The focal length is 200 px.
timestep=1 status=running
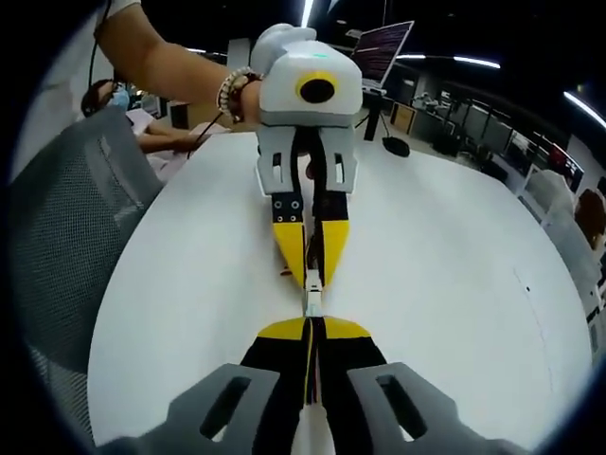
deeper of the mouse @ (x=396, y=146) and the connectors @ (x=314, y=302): mouse
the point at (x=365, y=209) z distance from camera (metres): 0.260
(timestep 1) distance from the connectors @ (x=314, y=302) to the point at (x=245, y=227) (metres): 0.121
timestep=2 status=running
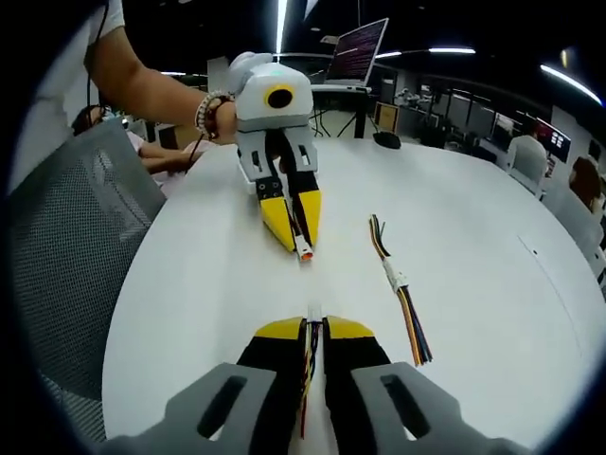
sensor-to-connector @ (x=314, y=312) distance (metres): 0.137
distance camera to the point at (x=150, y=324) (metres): 0.114
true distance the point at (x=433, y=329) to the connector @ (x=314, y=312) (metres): 0.097
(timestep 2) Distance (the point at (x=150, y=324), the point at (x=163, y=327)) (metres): 0.016
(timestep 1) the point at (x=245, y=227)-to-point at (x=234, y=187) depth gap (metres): 0.054
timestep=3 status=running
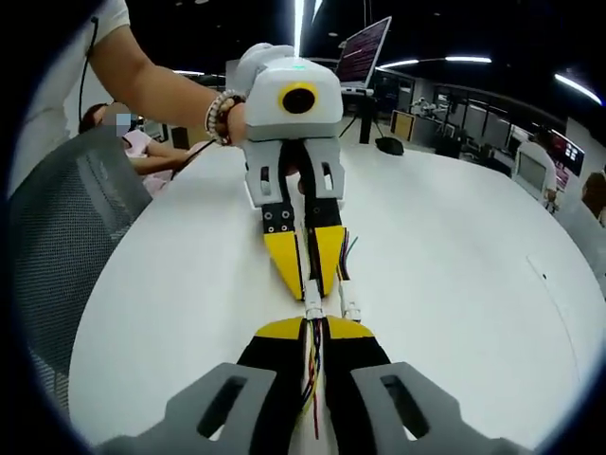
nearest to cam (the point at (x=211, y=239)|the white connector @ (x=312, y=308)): white connector @ (x=312, y=308)
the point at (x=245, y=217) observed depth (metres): 0.219
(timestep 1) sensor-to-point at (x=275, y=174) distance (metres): 0.145
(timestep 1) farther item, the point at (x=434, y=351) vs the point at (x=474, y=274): point at (x=474, y=274)
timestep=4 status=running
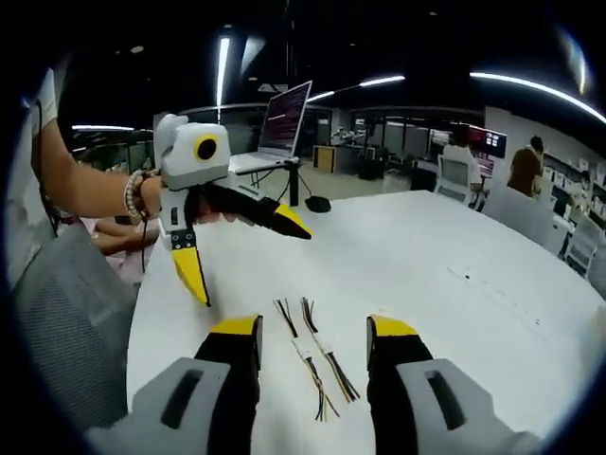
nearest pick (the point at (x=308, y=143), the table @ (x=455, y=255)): table @ (x=455, y=255)
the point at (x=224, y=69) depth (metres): 2.878
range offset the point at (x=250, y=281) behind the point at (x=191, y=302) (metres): 0.058
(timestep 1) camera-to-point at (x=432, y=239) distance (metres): 0.234
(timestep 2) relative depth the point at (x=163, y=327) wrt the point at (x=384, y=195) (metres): -0.157
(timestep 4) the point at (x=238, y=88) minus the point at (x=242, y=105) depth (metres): -0.672
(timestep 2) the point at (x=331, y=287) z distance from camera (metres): 0.158
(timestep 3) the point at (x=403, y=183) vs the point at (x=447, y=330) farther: point at (x=403, y=183)
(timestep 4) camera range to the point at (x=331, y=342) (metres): 0.220
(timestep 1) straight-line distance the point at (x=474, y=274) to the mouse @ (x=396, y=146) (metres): 0.384
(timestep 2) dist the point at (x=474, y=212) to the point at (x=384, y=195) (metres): 0.181
